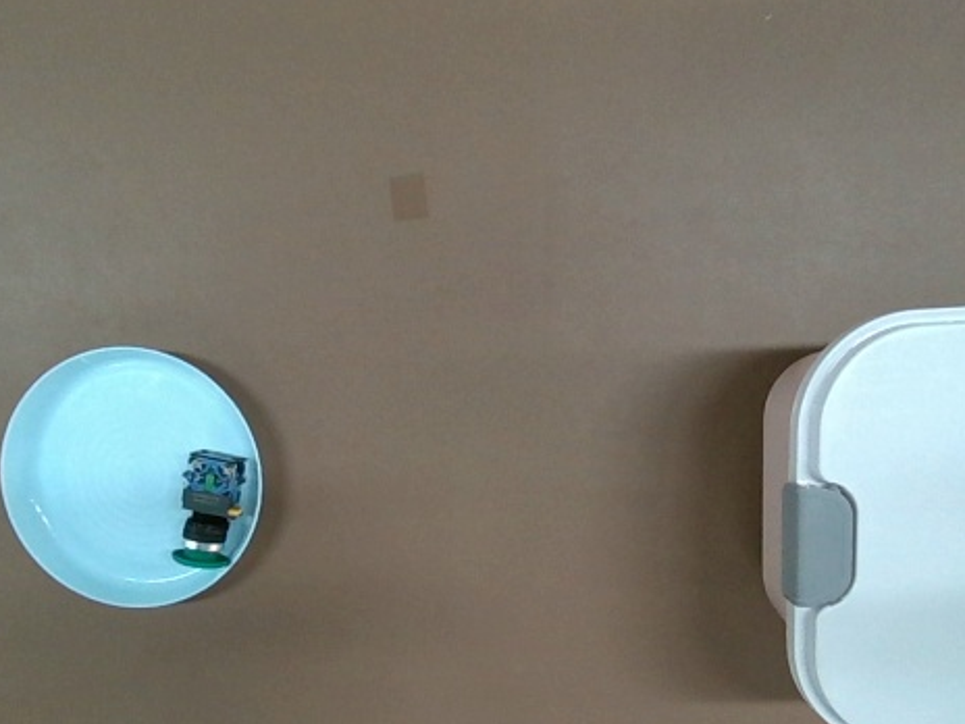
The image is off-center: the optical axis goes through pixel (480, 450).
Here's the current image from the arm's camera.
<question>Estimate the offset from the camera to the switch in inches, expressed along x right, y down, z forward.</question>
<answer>(-7.2, 1.4, 21.5)</answer>
